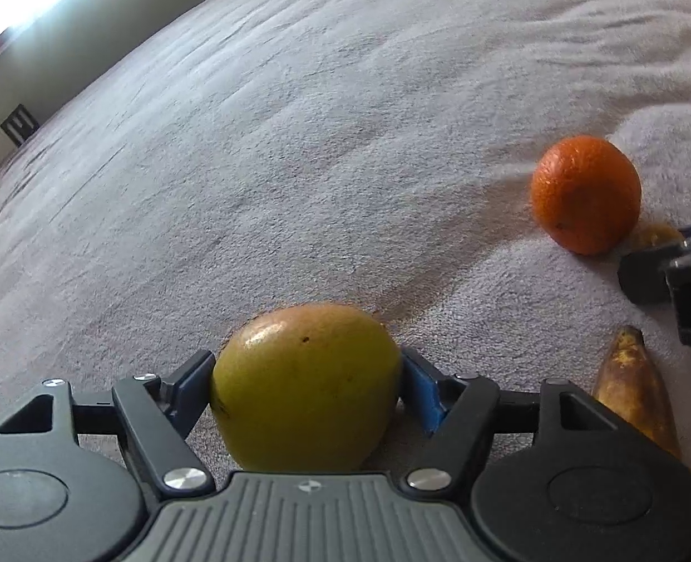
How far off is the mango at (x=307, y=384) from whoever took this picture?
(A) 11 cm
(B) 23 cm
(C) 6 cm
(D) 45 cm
A

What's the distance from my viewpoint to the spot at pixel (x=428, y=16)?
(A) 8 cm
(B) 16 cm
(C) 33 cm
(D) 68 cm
C

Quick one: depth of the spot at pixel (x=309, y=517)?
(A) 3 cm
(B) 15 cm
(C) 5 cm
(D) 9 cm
C

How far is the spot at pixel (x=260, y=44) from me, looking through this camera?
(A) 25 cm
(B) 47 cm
B

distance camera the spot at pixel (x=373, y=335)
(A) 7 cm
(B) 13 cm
B

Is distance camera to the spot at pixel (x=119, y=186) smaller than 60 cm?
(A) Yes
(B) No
A

